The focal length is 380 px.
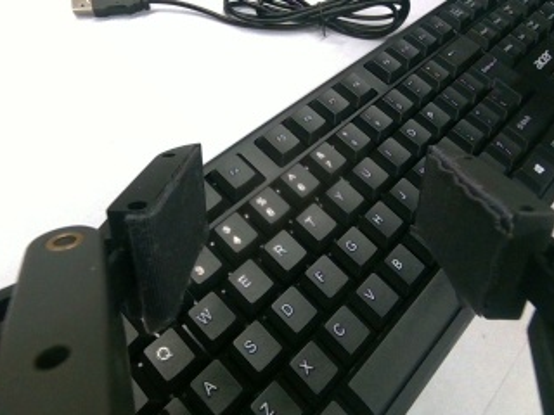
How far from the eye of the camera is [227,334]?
0.136 meters

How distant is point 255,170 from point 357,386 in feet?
0.318

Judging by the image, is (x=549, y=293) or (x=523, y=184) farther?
(x=523, y=184)

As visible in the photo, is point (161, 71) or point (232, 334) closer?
point (232, 334)

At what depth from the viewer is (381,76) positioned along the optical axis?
0.210 m

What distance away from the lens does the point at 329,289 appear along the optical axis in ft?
0.478

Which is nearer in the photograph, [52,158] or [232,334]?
[232,334]

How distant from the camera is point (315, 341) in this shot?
0.453 ft

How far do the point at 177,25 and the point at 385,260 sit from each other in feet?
0.649

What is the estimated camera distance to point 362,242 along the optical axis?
0.156m

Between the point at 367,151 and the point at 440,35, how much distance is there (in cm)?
10.6

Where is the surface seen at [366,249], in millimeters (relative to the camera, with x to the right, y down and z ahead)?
(37, 18, 155)

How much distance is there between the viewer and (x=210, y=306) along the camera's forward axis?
13.8 cm

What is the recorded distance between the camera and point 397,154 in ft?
0.592

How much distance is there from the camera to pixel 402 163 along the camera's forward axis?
178mm

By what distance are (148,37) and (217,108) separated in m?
0.072

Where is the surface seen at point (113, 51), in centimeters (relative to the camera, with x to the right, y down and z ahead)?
(-9.7, -9.3, 22.5)

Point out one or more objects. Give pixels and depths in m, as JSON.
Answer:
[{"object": "letter keys", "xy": [343, 196], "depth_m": 0.166}]
